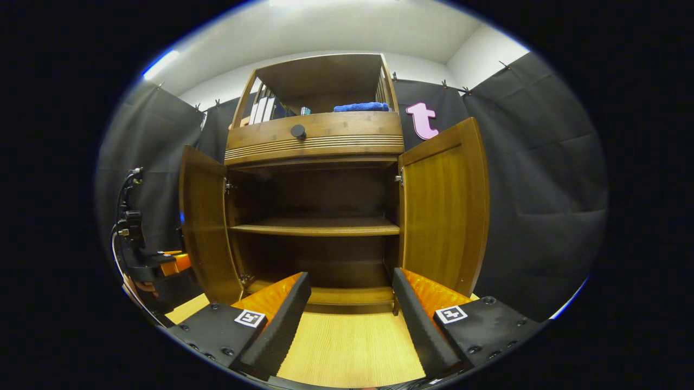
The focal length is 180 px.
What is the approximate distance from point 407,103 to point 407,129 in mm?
231

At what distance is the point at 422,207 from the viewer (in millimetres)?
349

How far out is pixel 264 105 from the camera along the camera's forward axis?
0.549 metres

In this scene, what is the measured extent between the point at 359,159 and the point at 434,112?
2.681 feet

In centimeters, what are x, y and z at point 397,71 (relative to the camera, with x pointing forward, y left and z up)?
(92.4, -37.2, 108.9)

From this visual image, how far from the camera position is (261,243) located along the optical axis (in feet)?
2.190

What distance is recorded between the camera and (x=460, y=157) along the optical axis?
20.4 centimetres

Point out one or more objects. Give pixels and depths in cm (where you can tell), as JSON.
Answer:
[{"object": "light wooden table", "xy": [347, 347]}, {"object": "wooden shoe cabinet", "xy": [317, 138], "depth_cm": 46.1}, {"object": "bare shelf", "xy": [314, 227]}, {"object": "blue cloth", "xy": [360, 107], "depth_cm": 48.8}]

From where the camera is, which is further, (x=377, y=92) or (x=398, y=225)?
(x=377, y=92)

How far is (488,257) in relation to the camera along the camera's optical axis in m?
0.746

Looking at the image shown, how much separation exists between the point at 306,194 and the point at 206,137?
98.9 cm

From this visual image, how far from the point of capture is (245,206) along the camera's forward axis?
570 mm

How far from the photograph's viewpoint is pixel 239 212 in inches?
20.55

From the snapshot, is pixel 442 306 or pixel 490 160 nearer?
pixel 442 306

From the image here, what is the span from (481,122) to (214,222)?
4.917ft

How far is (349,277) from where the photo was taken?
2.290ft

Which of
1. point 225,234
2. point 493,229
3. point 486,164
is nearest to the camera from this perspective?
point 486,164

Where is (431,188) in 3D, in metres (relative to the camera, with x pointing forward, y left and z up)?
(0.303, -0.158, 0.024)
